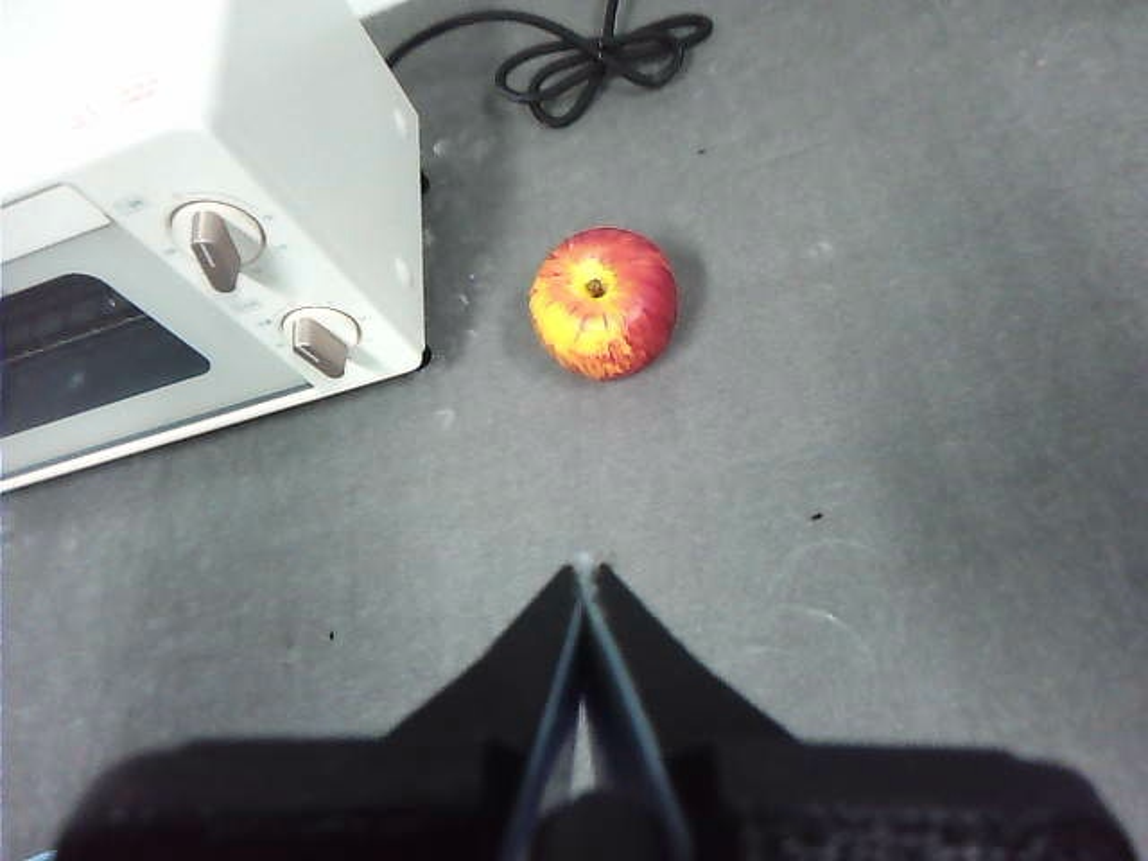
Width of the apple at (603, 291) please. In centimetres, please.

7.3 centimetres

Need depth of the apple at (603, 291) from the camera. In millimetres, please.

393 millimetres

